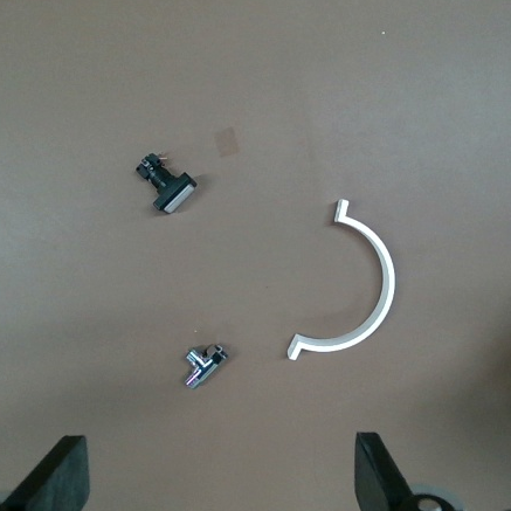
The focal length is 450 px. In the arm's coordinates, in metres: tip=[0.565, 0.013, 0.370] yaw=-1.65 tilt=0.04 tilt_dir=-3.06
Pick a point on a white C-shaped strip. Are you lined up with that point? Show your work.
White C-shaped strip: at (302, 343)
Spot straight below the gripper: (242, 285)
Error right in the picture ~ 0.070 m
Error up in the picture ~ -0.069 m
Picture right, in the arm's axes = (cos(yaw), sin(yaw)) = (cos(-1.65), sin(-1.65)) = (-0.079, -0.997)
Picture up, in the arm's axes = (-sin(yaw), cos(yaw)) = (0.997, -0.079)
Move = error right * picture right + error up * picture up = 0.070 * (-0.079, -0.997) + (-0.069) * (0.997, -0.079) = (-0.074, -0.064) m
Goal = tip + move = (0.565, 0.013) + (-0.074, -0.064) = (0.491, -0.051) m
Distance to move = sqrt((-0.074)**2 + (-0.064)**2) = 0.098 m
Lined up (within 0.02 m)? 0.098 >= 0.02, so no
